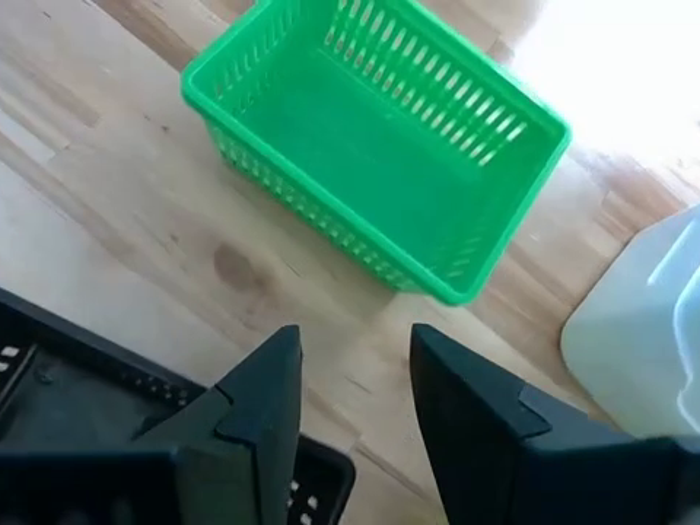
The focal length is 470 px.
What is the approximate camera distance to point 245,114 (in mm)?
261

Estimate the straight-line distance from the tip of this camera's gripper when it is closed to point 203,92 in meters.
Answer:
0.149

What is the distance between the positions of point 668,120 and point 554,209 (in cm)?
12.8

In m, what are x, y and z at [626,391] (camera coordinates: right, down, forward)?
(0.140, 0.066, 0.250)

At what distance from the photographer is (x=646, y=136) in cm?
34.2

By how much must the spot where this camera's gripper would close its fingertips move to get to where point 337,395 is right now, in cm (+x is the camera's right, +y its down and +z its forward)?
(-0.9, 4.9, 13.0)

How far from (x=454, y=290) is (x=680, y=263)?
4.72 inches

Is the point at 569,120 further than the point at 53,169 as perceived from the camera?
Yes

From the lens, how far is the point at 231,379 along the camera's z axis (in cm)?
7.4

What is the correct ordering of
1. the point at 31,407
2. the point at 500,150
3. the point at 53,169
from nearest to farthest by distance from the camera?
the point at 31,407
the point at 53,169
the point at 500,150

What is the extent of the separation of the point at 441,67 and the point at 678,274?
0.150 m

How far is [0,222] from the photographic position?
0.708 ft

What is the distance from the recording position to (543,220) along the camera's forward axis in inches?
11.84

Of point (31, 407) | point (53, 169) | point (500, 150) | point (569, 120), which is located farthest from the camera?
point (569, 120)

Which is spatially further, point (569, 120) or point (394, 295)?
point (569, 120)

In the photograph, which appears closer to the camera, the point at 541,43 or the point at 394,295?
the point at 394,295

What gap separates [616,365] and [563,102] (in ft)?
0.592

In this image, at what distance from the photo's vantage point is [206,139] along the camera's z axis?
255 mm

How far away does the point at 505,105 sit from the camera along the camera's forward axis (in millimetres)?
246

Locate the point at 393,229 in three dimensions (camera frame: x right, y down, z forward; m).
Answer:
(0.023, -0.018, 0.269)

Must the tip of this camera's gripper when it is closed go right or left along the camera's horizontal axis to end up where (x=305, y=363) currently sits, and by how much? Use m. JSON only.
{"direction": "left", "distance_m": 0.025}

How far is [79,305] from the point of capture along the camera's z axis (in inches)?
8.52

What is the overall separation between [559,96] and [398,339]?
0.206m

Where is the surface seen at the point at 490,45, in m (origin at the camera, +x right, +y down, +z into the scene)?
(0.094, -0.146, 0.326)

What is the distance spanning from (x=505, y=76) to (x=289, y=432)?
215 millimetres

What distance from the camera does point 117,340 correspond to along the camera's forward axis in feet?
0.712

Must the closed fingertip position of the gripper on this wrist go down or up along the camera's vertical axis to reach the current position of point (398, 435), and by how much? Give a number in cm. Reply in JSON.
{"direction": "down", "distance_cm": 6.9}
